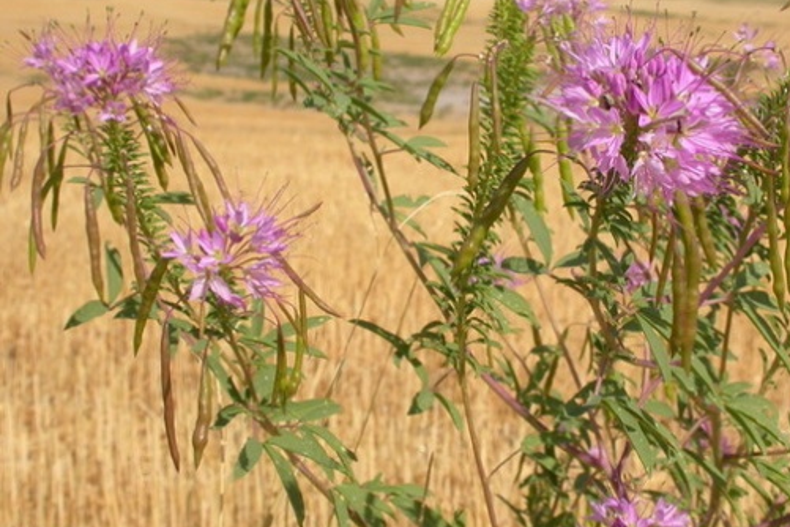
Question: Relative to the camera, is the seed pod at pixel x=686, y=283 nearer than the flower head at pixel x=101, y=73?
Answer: Yes

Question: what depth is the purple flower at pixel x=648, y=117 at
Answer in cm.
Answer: 47.7

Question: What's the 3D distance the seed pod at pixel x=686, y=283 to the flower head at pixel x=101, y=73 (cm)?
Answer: 25.5

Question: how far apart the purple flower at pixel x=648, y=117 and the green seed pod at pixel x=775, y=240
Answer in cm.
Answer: 5.5

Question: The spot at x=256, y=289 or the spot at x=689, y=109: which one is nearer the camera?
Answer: spot at x=689, y=109

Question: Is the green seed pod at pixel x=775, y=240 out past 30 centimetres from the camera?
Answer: Yes

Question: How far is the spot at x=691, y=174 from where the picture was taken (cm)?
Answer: 48.2

